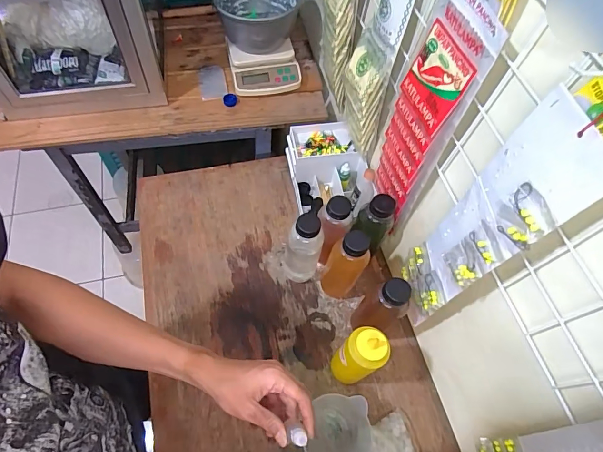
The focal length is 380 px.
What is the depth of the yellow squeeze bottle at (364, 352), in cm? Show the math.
Opposite edges: (382, 331), (338, 381)
Actual size ≈ 10.5 cm
Size in pixels = √((382 − 338)² + (381 − 331)²) = 67 px
Distance = focal length × actual size ÷ size in pixels = 380 × 10.5 ÷ 67 = 59.6 cm
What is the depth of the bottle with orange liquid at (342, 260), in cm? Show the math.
Opposite edges: (364, 233), (324, 294)
Actual size ≈ 13.0 cm
Size in pixels = √((364 − 324)² + (294 − 233)²) = 73 px
Distance = focal length × actual size ÷ size in pixels = 380 × 13.0 ÷ 73 = 67.7 cm
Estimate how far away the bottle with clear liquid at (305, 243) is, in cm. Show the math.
Opposite edges: (311, 211), (295, 282)
Actual size ≈ 13.2 cm
Size in pixels = √((311 − 295)² + (282 − 211)²) = 73 px
Distance = focal length × actual size ÷ size in pixels = 380 × 13.2 ÷ 73 = 68.7 cm
